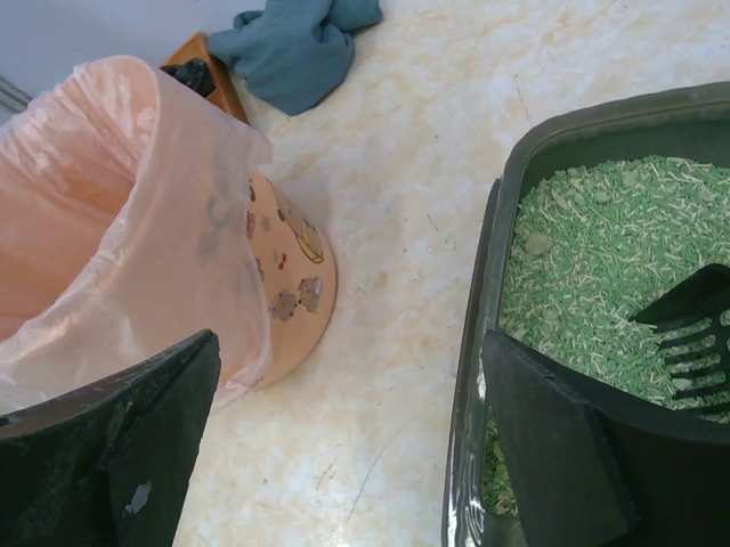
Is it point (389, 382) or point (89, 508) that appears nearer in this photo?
point (89, 508)

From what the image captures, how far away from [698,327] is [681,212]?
0.295ft

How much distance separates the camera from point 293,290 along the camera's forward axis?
1.268ft

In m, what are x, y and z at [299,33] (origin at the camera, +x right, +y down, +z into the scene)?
(-0.079, -0.295, 0.537)

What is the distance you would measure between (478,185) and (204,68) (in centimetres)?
45.7

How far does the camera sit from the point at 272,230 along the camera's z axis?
359 millimetres

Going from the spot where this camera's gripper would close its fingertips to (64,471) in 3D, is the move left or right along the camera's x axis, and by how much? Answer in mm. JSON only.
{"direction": "left", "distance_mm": 43}

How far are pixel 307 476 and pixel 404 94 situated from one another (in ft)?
1.406

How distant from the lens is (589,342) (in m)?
0.310

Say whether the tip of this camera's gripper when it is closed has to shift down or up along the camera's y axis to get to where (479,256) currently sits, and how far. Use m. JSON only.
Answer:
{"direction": "up", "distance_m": 0.035}

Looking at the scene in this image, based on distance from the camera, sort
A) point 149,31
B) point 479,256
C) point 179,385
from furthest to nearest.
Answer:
point 149,31
point 479,256
point 179,385

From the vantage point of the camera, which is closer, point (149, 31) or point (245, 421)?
point (245, 421)

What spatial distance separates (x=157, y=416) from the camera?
10.1 cm

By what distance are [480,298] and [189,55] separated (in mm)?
660

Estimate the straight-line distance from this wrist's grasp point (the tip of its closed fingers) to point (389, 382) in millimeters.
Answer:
267

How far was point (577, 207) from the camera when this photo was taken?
1.178 ft

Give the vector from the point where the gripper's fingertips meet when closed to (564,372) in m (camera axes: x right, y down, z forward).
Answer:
(0.051, 0.002, -0.044)

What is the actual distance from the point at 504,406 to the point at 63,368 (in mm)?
246

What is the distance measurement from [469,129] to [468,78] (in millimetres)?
71

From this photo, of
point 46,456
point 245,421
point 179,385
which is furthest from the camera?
point 245,421

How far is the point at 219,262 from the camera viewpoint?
11.16 inches

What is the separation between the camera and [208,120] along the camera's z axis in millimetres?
296

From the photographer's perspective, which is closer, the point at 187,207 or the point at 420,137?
the point at 187,207

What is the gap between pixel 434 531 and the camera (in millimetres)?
343

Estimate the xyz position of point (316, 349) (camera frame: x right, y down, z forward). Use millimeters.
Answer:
(-49, 73, 453)

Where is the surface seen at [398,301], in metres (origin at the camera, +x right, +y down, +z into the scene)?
(0.032, 0.023, 0.430)

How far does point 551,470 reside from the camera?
99 millimetres
